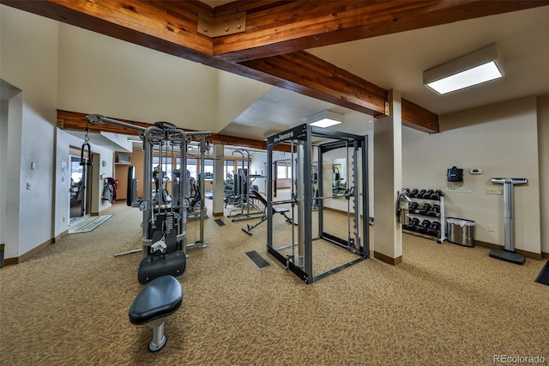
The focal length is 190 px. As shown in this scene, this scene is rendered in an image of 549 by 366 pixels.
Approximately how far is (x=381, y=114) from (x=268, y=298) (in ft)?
10.4

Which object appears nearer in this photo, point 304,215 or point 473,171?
point 304,215

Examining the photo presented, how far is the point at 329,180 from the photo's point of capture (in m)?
7.22

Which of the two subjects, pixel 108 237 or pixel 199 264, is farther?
pixel 108 237

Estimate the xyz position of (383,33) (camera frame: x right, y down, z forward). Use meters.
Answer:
(0.81, -1.11, 1.39)

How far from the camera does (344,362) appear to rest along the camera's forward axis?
1449mm

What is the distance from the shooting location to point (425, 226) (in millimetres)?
4270

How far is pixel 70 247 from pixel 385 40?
19.7 ft

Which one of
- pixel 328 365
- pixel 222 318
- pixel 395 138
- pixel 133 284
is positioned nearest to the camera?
pixel 328 365

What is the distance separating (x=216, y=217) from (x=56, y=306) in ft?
14.6

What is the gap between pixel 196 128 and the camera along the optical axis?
17.6 feet

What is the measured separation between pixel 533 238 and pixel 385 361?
13.0ft

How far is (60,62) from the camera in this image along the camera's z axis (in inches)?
150

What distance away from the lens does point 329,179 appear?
7.22 m

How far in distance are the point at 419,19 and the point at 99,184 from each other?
9018 millimetres

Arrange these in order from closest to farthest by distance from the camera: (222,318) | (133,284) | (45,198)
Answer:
(222,318)
(133,284)
(45,198)

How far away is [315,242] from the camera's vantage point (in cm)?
399

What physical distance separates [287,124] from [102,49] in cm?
446

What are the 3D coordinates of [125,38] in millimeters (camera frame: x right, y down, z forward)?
(-1154, -1120, 1451)

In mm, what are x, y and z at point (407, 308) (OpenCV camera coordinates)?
(1419, 1345, 2004)

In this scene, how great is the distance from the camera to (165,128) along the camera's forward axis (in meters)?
2.94

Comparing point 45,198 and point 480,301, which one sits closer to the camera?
point 480,301

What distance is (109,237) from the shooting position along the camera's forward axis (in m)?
4.25
